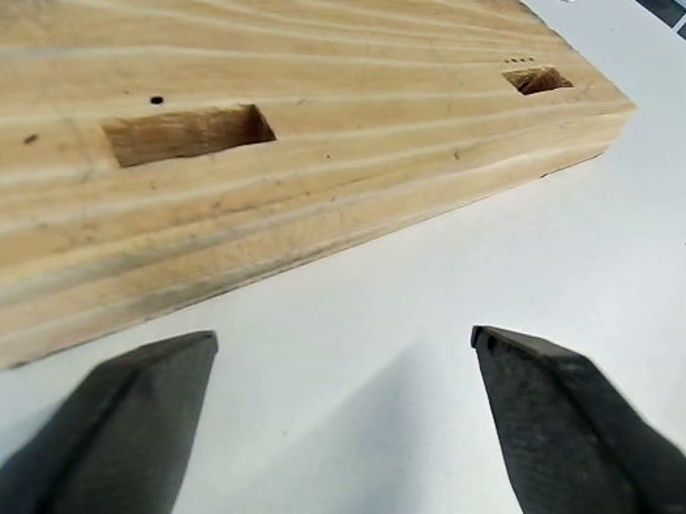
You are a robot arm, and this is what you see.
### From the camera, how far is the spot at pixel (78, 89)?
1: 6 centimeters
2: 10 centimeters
2

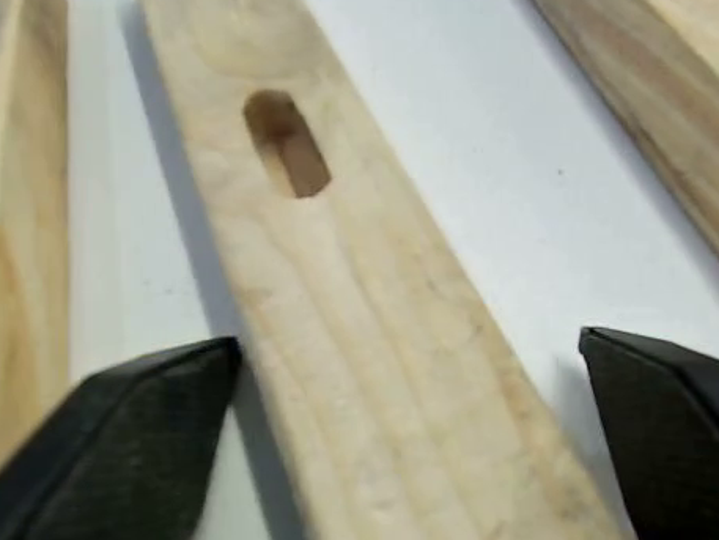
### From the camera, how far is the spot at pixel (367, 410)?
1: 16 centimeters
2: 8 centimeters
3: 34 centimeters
2

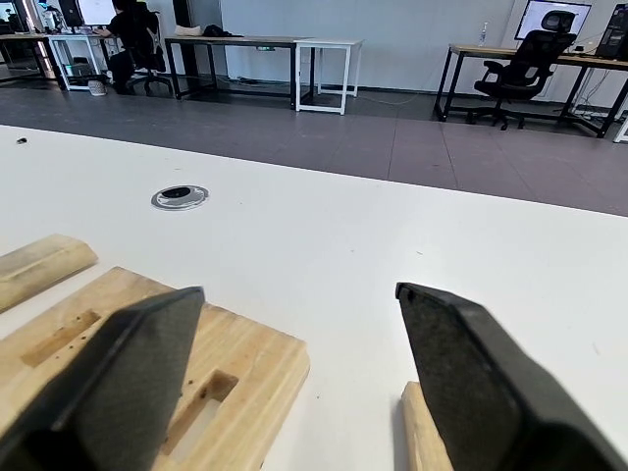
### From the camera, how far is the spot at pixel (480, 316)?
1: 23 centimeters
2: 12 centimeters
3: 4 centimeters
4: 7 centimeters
4

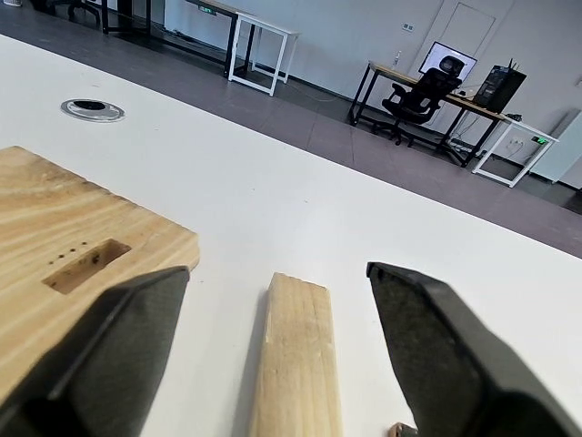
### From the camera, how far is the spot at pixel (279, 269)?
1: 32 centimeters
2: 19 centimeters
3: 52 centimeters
2

